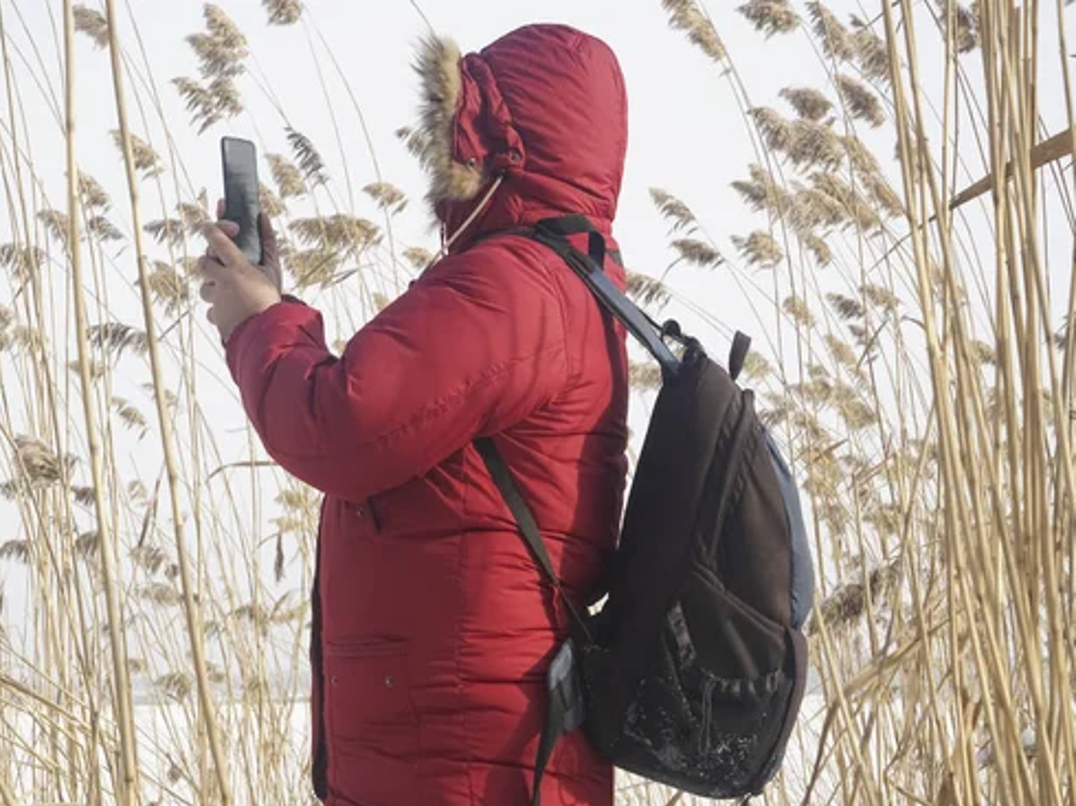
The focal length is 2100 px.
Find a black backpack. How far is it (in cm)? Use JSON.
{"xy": [686, 578], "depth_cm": 192.4}
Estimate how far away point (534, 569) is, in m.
1.977
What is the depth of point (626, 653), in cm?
195.3
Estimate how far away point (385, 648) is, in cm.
195.1
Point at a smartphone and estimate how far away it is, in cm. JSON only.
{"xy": [242, 194], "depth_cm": 208.0}
